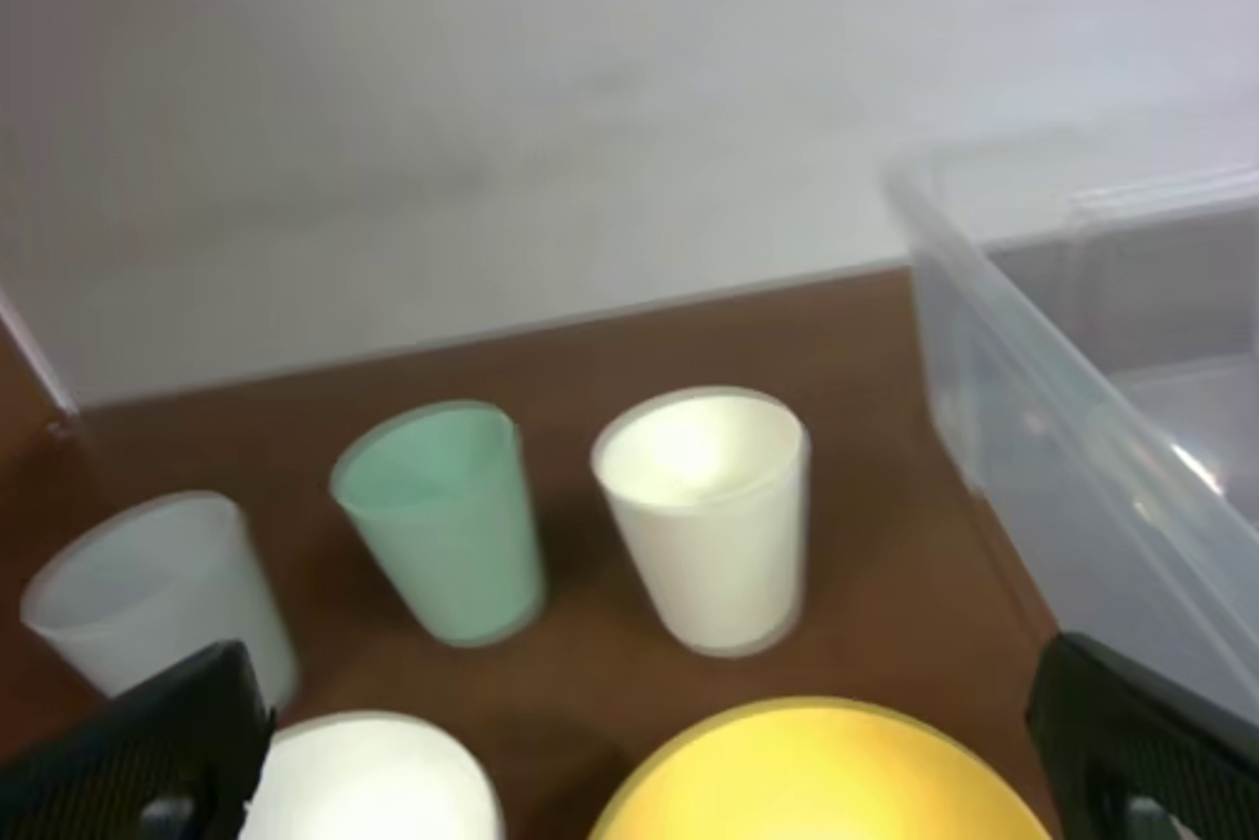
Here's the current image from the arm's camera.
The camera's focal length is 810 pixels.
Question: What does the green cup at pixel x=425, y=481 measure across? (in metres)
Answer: 0.065 m

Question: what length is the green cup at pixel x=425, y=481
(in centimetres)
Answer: 10.7 cm

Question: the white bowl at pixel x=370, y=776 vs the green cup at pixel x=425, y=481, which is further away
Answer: The green cup

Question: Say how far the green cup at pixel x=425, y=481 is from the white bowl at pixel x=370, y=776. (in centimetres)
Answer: 13.9 cm

